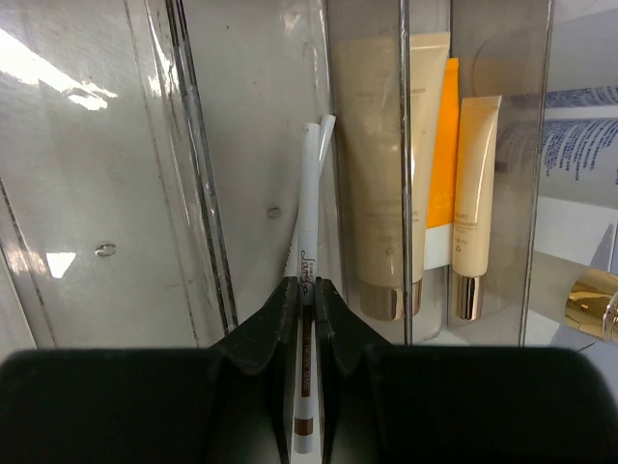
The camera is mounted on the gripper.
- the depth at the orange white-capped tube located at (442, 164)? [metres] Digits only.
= 0.205
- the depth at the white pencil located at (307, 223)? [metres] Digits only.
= 0.163
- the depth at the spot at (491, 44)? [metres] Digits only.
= 0.191
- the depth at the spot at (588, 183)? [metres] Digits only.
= 0.177
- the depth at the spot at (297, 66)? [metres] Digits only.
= 0.182
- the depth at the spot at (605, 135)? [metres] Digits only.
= 0.170
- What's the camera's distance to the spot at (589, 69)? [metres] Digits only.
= 0.173
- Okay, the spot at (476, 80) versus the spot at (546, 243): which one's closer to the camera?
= spot at (476, 80)
